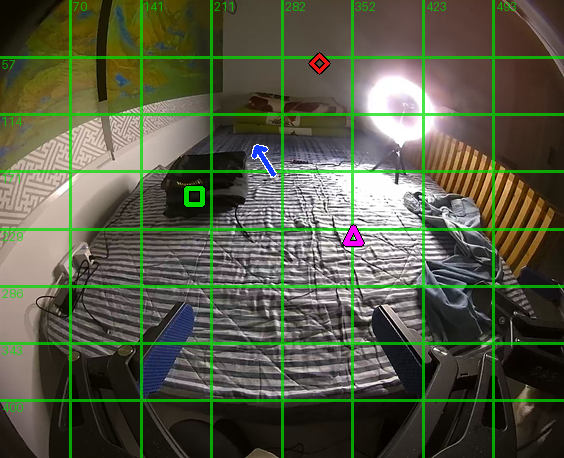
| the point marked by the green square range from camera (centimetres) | 61.7 |
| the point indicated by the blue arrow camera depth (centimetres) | 133.0 |
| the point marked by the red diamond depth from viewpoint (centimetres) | 147.4 |
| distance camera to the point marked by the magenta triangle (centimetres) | 62.0 |
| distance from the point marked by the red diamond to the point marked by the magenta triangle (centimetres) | 181.9 |
